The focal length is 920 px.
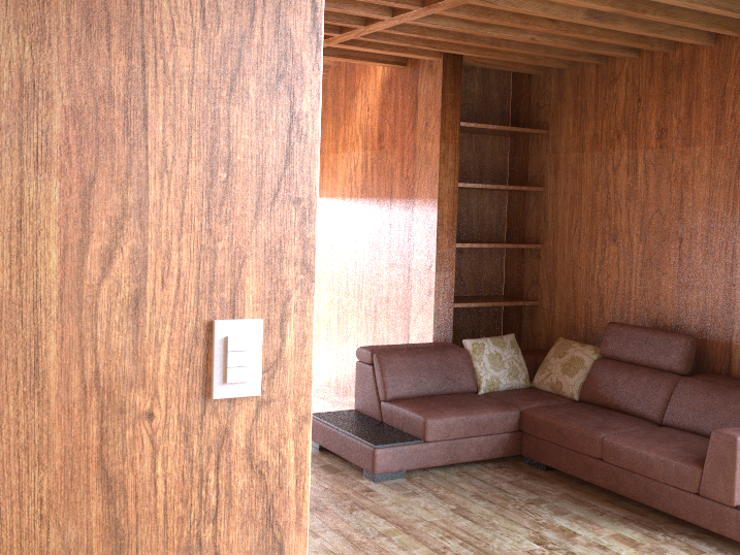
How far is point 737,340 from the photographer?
4.64 meters

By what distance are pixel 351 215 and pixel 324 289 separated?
705 millimetres

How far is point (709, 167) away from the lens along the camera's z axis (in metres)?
4.79

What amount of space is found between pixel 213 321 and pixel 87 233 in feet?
0.77

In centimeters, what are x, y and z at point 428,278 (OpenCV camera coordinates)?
(37, 0, 571)

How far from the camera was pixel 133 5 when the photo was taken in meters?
1.36

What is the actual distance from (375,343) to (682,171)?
2.41m

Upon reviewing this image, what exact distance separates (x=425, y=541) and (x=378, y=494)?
0.63 metres

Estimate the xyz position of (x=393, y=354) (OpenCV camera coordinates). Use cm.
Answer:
(14, 43, 517)

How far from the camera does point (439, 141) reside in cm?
559

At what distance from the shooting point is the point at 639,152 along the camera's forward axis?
17.2ft

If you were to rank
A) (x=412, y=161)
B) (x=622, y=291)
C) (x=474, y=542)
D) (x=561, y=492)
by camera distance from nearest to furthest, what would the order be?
1. (x=474, y=542)
2. (x=561, y=492)
3. (x=622, y=291)
4. (x=412, y=161)

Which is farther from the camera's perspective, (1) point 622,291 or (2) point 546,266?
(2) point 546,266

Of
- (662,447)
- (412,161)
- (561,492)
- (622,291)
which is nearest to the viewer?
(662,447)

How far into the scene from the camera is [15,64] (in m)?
1.30

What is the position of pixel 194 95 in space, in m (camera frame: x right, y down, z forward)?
(-0.27, -0.28, 1.42)

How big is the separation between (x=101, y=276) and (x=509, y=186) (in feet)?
15.4

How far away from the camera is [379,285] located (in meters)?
6.27

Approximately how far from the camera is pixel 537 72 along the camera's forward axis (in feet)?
19.5

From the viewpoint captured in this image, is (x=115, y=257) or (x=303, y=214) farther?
(x=303, y=214)

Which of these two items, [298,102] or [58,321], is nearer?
[58,321]

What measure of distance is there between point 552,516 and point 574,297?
195 cm

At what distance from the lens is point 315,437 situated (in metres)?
5.15
